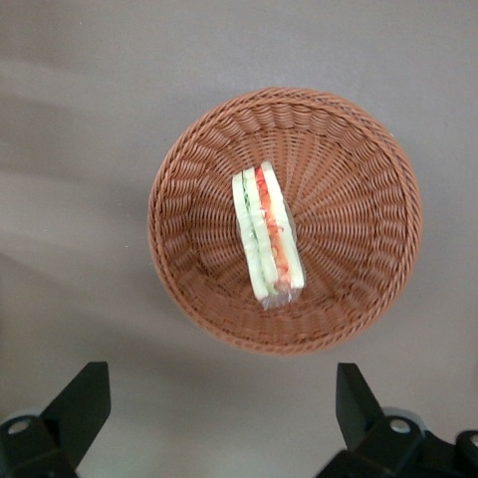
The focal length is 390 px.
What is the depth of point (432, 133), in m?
0.44
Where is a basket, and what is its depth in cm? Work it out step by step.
Pixel: (346, 176)
Edges: (149, 221), (420, 221)
Size in pixels = 420 - 149 = 271 px
Actual size: about 28.8 cm
Depth = focal length * actual size / size in pixels = 390 * 28.8 / 271 = 41.4 cm
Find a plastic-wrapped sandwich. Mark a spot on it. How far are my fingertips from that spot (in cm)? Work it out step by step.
Where the fingertips would meet: pixel (225, 368), depth: about 16.3 cm
Plastic-wrapped sandwich: pixel (268, 236), depth: about 37.3 cm
Ahead = object depth - fingertip depth = 37.3 - 16.3 = 21.0 cm
Right of the fingertips: about 2.5 cm
Down from the fingertips: about -6.0 cm
Straight-line distance = sqrt(ahead^2 + right^2 + down^2) = sqrt(21.0^2 + 2.5^2 + (-6.0)^2) = 22.0 cm
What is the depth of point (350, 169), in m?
0.44
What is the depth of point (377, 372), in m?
0.52
